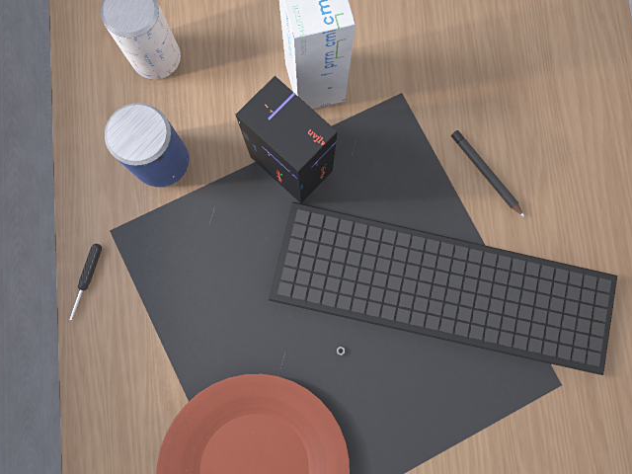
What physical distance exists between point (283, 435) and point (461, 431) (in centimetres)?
22.1

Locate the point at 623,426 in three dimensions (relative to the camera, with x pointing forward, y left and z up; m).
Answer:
(0.734, -0.391, -0.240)

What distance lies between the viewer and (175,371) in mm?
742

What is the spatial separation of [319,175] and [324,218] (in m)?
0.06

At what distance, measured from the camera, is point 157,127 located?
2.227 feet

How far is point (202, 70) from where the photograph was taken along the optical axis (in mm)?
807

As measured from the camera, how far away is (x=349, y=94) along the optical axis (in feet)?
2.63

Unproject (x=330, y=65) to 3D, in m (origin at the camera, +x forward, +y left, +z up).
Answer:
(0.681, -0.017, 0.197)

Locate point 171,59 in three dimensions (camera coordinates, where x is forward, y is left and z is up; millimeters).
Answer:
(775, 187, 229)

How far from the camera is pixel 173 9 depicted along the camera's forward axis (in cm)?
82.1

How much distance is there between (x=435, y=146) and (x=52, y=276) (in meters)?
0.91

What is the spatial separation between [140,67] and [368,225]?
0.35 m

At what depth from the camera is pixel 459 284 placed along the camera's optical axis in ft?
2.44

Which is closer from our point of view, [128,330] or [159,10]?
[159,10]

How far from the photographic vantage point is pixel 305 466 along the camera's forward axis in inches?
28.38

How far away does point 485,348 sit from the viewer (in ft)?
2.41

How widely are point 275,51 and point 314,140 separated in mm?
244

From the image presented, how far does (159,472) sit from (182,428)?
0.06m

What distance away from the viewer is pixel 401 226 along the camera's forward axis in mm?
760
